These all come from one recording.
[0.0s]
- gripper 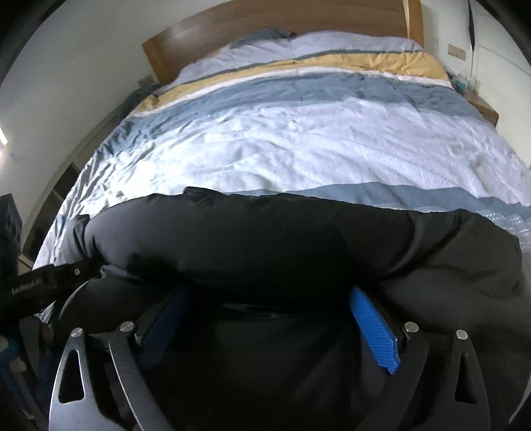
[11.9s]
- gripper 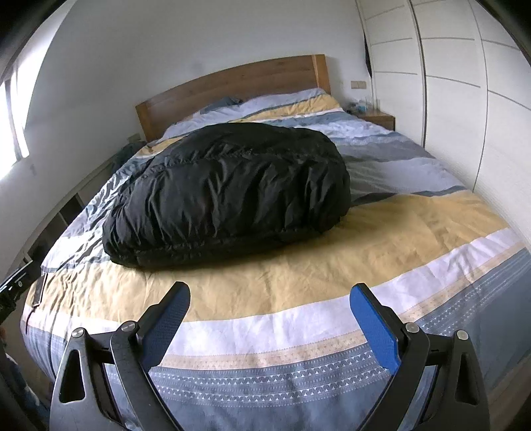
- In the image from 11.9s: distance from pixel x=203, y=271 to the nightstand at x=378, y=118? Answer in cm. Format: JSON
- {"estimate_cm": 184.2}
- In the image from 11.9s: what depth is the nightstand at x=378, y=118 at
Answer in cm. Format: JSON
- {"estimate_cm": 143.9}
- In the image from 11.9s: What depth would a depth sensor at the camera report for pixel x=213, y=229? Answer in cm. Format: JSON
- {"estimate_cm": 28.6}
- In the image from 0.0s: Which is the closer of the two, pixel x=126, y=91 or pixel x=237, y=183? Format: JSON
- {"estimate": "pixel x=237, y=183"}
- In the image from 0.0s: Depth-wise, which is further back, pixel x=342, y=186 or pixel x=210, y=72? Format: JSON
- {"estimate": "pixel x=210, y=72"}
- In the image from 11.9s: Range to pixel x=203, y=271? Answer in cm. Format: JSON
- {"estimate_cm": 32.0}
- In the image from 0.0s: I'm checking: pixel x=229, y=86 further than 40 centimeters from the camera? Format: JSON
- {"estimate": true}
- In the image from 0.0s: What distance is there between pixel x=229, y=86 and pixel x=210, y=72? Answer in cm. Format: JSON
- {"estimate_cm": 31.0}
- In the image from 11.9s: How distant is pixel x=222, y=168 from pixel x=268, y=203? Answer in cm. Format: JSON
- {"estimate_cm": 9.9}
